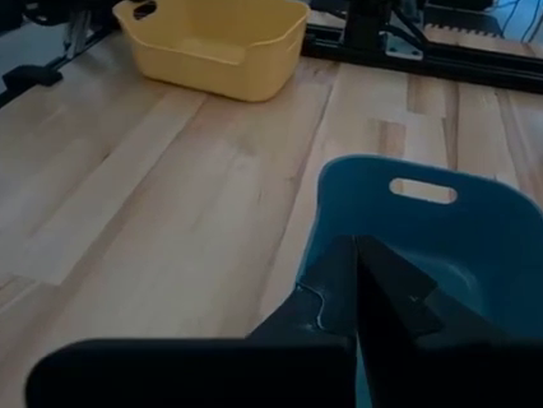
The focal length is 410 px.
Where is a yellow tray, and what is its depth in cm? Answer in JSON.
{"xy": [217, 42], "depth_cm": 56.0}
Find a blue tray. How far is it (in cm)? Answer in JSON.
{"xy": [477, 240], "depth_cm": 29.8}
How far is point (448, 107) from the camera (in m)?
0.503
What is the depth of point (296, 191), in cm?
37.0
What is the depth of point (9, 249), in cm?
30.2
